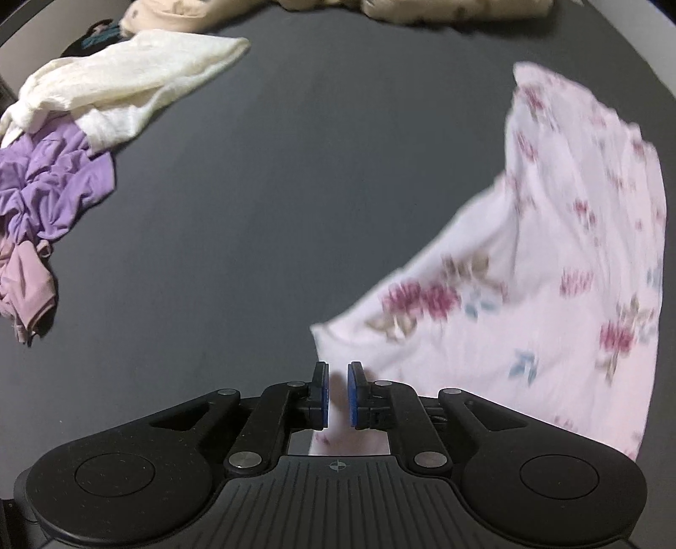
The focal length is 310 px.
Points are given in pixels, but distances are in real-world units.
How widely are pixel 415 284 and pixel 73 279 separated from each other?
311mm

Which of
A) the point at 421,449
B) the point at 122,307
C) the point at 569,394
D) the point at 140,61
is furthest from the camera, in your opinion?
the point at 140,61

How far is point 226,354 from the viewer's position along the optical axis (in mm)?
202

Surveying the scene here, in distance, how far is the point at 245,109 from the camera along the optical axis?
0.278m

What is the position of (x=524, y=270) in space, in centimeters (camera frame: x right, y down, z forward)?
(13.3, -1.5, 19.8)

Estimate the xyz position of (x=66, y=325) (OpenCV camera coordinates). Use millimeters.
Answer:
(-256, 32, 216)

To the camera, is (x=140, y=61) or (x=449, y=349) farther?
(x=140, y=61)

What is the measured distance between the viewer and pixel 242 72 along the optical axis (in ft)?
1.004

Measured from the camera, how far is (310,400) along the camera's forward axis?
9.1 cm

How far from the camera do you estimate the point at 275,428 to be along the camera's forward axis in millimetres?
70

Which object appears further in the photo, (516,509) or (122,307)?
(122,307)

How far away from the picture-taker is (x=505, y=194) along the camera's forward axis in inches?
8.02

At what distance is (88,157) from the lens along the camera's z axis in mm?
263

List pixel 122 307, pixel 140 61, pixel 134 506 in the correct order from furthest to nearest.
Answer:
pixel 140 61
pixel 122 307
pixel 134 506

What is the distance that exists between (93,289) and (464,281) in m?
0.306

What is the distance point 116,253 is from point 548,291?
0.356 m

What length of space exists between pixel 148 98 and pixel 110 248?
0.207 meters

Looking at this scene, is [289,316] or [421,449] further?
[289,316]

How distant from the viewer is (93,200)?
0.846ft

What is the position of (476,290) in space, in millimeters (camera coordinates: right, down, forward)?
(90, -1, 191)

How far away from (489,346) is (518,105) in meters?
0.248

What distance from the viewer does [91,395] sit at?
0.641 ft

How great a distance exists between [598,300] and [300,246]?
0.237m
